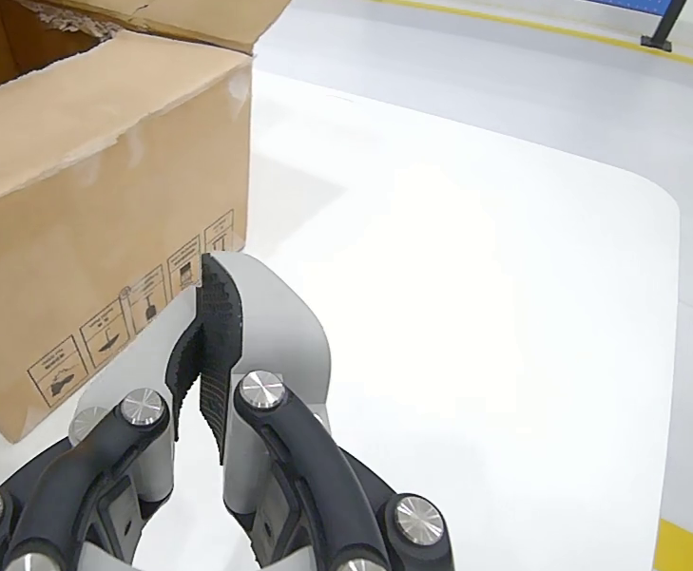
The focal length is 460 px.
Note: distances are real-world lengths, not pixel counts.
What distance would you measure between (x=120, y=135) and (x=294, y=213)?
234 millimetres

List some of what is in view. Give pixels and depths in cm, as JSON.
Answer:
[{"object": "cardboard box", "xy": [44, 198], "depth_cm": 17.6}, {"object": "white table", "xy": [490, 262], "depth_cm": 41.9}]

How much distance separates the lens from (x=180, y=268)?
0.298 metres

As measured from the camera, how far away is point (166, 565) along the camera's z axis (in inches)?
8.67

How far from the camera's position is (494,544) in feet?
0.865

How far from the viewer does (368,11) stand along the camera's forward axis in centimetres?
256.7

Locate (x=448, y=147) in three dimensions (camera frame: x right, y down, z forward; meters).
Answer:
(0.101, -0.146, 0.535)

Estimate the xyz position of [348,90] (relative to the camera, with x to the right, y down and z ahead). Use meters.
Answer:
(-0.013, -0.794, 1.943)

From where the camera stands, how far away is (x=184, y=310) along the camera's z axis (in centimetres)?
11.0

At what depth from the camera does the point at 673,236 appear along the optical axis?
483mm

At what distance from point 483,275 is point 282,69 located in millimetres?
1920

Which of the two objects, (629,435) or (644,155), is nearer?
(629,435)

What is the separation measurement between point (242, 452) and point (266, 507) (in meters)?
0.011

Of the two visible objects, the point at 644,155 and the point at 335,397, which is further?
the point at 644,155

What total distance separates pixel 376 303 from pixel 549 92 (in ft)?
6.700

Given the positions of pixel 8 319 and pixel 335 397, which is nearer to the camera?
pixel 8 319

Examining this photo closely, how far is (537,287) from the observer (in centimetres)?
40.7

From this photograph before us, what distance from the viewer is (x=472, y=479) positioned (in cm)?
28.6
